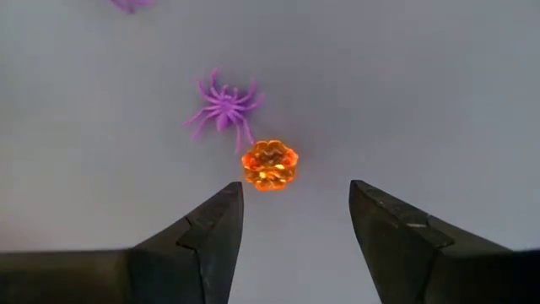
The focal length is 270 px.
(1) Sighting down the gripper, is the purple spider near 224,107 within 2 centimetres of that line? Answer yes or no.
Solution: No.
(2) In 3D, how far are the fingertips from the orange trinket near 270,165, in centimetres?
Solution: ~2 centimetres.
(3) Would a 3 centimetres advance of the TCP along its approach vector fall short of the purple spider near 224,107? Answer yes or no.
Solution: No.
